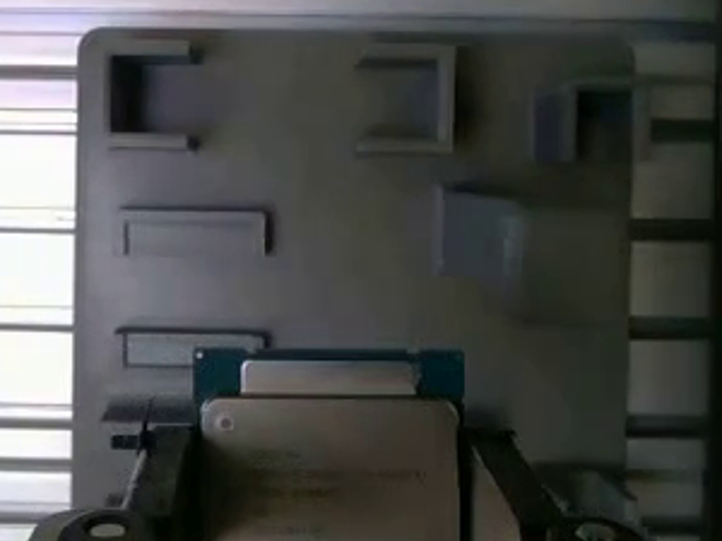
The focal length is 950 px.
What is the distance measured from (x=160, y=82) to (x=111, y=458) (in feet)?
0.49

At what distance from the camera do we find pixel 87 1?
1.183 ft

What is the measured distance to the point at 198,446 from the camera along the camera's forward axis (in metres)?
0.16

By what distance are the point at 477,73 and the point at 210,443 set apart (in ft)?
0.82

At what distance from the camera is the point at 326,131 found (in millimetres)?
368

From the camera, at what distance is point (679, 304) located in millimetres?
397

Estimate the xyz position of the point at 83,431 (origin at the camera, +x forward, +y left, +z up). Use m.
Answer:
(0.373, 0.110, -0.064)

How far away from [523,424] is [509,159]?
10.4cm

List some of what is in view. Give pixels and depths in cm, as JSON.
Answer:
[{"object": "cpu", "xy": [326, 513], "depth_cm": 16.1}, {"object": "grey fixture plate", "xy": [350, 186], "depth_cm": 37.2}]

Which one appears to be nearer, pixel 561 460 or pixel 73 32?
pixel 73 32

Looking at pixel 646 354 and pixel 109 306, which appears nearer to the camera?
pixel 109 306

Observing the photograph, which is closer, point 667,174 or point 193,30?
point 193,30

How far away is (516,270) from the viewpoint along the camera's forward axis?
243 millimetres

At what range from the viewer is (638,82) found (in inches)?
13.36

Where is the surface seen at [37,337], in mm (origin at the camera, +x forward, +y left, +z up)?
(375, 130, -27)

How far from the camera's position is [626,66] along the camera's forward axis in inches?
15.00

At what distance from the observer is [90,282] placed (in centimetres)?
36.6

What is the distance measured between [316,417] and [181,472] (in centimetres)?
2.8
